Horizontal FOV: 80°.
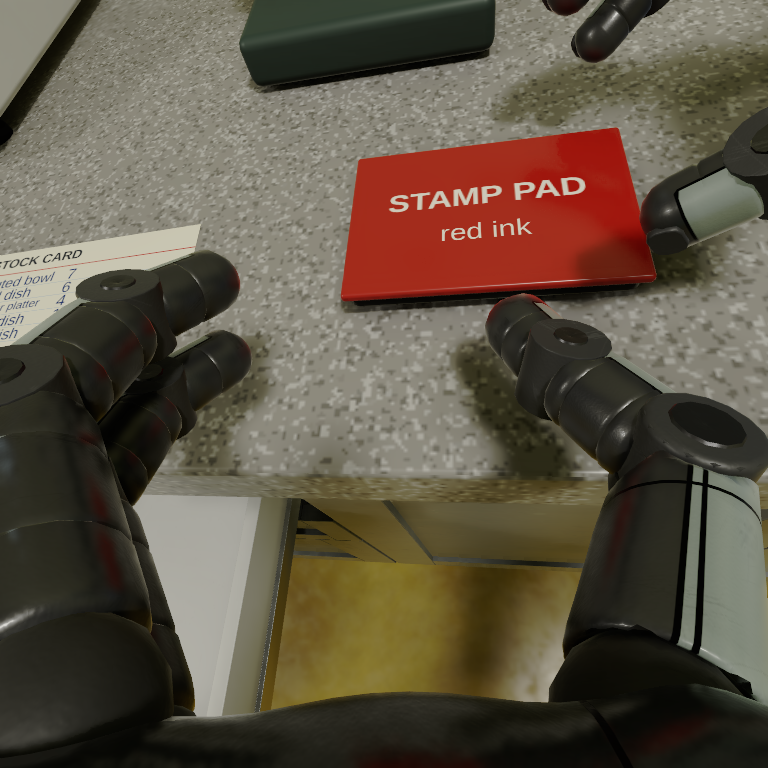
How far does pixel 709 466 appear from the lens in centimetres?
7.3

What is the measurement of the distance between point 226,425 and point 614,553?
14.5cm

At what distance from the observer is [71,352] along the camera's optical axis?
76 mm

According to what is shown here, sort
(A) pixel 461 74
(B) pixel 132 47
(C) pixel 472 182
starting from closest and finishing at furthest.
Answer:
(C) pixel 472 182 → (A) pixel 461 74 → (B) pixel 132 47

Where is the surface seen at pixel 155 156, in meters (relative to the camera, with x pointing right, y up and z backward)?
(-0.134, 0.133, -0.266)

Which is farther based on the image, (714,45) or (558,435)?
(714,45)

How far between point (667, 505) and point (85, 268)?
265 mm

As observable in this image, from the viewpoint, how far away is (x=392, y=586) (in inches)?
38.68

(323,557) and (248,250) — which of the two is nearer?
(248,250)

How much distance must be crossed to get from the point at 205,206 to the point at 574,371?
0.699 feet

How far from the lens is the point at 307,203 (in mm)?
223

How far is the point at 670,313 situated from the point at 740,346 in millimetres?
23

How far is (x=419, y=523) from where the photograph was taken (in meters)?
0.51

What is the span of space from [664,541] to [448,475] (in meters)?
0.09

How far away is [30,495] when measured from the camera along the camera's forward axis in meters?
0.05

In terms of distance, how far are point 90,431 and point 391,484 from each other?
0.366 feet

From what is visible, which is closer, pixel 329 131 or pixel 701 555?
pixel 701 555

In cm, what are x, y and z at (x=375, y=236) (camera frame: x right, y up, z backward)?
(-0.3, 5.9, -18.2)

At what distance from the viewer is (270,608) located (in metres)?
0.40

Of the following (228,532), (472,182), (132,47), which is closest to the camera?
(472,182)

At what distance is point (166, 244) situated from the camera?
22.8 cm

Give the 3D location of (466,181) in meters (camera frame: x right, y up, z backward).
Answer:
(0.034, 0.083, -0.187)

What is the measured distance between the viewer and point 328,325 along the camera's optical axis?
187 mm
